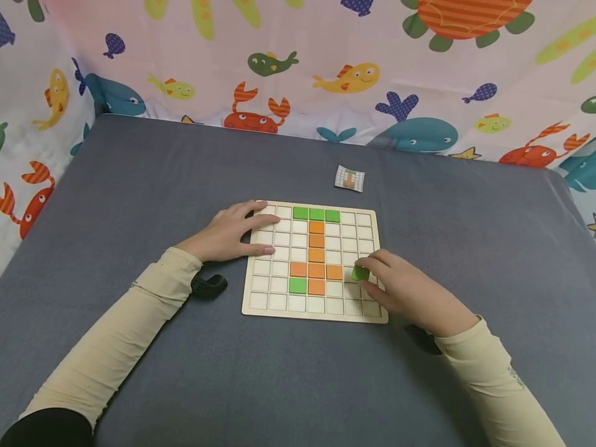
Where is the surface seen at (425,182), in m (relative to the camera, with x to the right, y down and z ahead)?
(0.259, -0.093, 0.622)

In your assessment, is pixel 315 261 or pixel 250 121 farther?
pixel 250 121

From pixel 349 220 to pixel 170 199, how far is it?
32.2 cm

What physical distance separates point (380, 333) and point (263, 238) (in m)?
0.243

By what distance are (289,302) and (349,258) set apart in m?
0.129

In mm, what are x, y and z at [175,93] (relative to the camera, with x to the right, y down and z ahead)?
(-233, -275, 566)

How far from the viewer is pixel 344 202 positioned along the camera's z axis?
56.7 centimetres

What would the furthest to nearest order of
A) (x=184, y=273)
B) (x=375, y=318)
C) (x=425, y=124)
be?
(x=425, y=124) → (x=375, y=318) → (x=184, y=273)

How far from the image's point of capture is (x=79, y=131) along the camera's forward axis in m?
0.550

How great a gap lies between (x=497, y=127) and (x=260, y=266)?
0.546 m

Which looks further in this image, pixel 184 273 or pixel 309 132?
pixel 309 132

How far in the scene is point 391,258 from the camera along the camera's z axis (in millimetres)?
407

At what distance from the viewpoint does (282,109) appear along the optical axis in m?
0.589

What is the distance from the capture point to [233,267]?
0.469 m

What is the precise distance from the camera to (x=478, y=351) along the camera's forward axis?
1.090 feet

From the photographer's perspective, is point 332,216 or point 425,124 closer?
point 332,216

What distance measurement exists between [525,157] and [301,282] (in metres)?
0.584

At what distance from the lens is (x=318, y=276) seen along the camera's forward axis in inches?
18.96

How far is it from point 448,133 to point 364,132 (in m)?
0.163

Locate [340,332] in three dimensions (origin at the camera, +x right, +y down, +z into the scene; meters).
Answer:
(0.063, 0.179, 0.448)

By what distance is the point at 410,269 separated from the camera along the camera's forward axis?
1.277ft

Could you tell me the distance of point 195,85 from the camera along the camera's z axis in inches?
21.62

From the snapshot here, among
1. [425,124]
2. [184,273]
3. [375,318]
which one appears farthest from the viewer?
[425,124]
